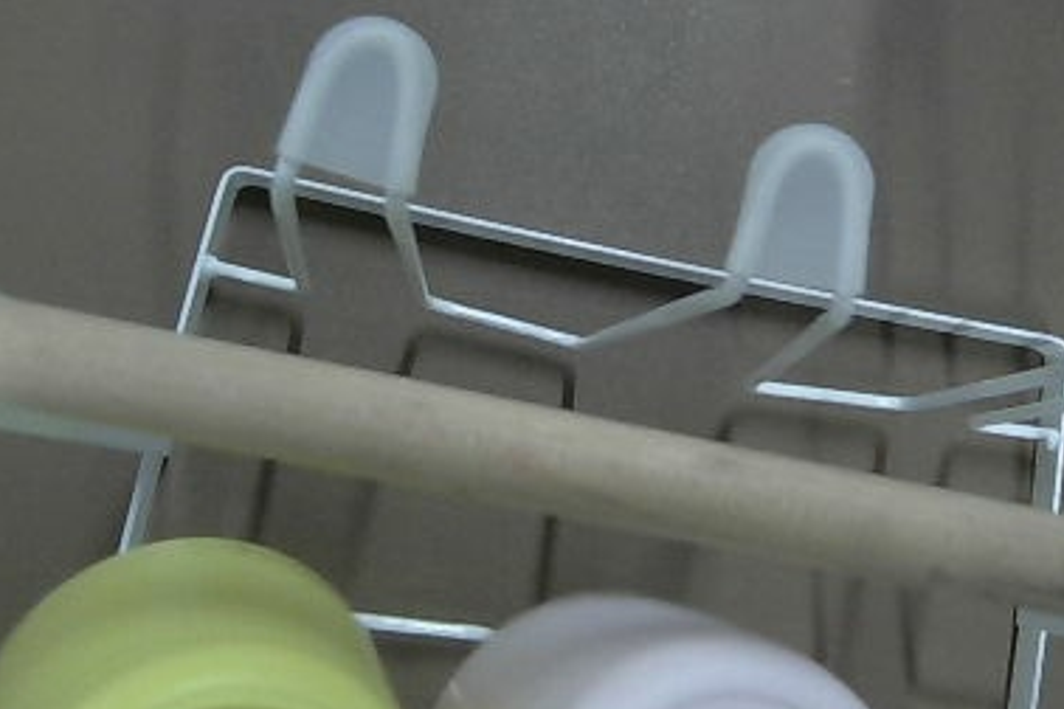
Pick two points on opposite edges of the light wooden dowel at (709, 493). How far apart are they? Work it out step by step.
Real size ≈ 1.3 cm
Opposite edges: (699, 542), (719, 445)
Size in the image = √((719 - 699)² + (542 - 445)²) = 99 px
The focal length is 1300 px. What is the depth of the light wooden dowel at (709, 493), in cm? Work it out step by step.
Depth = focal length · real size / size in the image = 1300 · 1.3 / 99 = 17.1 cm
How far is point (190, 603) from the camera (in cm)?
21.0
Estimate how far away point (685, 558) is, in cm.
33.7
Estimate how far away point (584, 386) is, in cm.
34.2
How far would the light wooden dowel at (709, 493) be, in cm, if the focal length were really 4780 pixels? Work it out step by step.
Depth = focal length · real size / size in the image = 4780 · 1.3 / 99 = 62.8 cm
